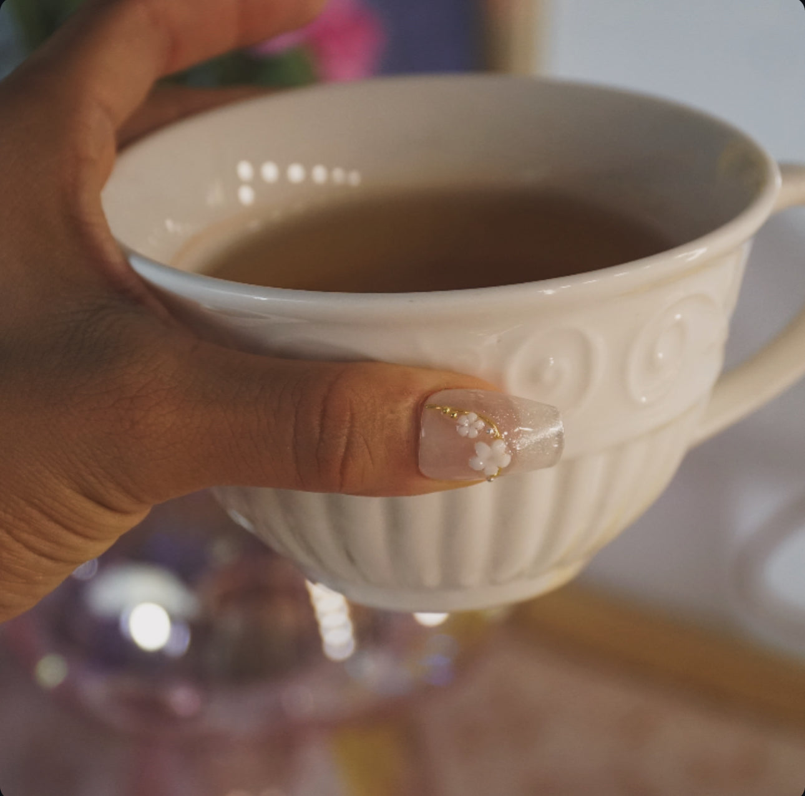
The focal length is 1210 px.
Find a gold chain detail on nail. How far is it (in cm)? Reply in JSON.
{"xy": [479, 416], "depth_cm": 17.8}
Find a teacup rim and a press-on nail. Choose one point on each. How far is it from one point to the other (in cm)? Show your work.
Teacup rim: pixel (480, 295), depth ~ 16.4 cm
Press-on nail: pixel (487, 435), depth ~ 17.9 cm
Gap across the image ~ 2.0 cm
Depth gap = 17.9 - 16.4 = 1.5 cm
Distance = sqrt(gap across the image**2 + depth gap**2) = sqrt(2.0**2 + 1.5**2) = 2.5 cm
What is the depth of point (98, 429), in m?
0.193
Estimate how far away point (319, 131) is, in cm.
26.0
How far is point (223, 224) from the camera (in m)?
0.256
